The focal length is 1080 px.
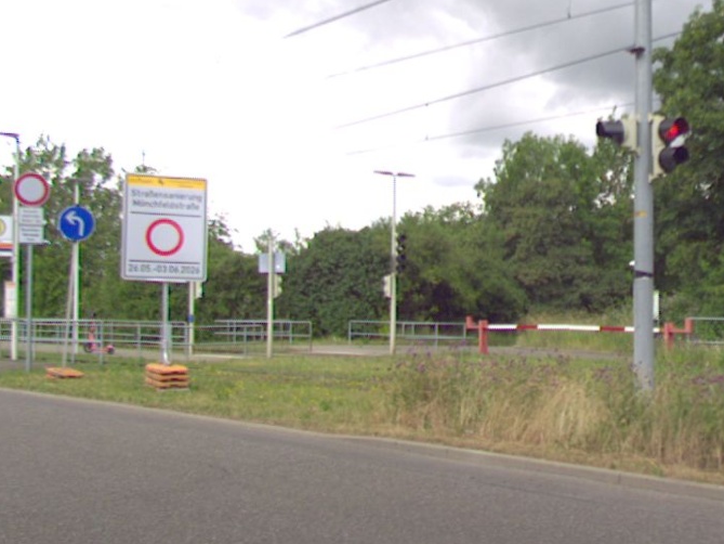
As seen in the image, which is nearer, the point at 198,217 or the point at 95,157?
the point at 198,217

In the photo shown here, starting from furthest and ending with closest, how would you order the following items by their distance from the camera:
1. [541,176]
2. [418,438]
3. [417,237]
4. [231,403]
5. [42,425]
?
[541,176], [417,237], [231,403], [42,425], [418,438]

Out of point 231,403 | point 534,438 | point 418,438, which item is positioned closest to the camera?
point 534,438

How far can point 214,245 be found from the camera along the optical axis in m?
19.9

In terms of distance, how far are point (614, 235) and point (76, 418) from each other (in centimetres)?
5221

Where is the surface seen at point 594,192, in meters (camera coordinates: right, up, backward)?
(13.93, 4.66, -63.42)

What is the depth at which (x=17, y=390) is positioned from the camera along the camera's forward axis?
17.8 m

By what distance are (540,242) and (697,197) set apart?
1072 inches

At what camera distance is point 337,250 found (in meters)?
47.9

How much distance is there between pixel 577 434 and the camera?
32.0 ft

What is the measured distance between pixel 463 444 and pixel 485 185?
204 ft

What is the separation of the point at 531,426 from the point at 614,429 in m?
0.96

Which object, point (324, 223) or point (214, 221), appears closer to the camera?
point (214, 221)

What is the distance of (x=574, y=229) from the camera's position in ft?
204

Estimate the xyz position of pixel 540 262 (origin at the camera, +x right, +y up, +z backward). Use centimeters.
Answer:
(1031, 54, -6112)

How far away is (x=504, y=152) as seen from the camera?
233 ft

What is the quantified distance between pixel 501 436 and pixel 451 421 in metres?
0.66

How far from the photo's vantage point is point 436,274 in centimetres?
4951

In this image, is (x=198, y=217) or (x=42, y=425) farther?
(x=198, y=217)

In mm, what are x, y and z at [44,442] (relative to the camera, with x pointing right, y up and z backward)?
(-3156, -1687, -11696)

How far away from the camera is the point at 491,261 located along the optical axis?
2128 inches

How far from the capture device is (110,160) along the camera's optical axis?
66.2 m

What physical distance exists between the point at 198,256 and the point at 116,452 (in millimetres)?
7315
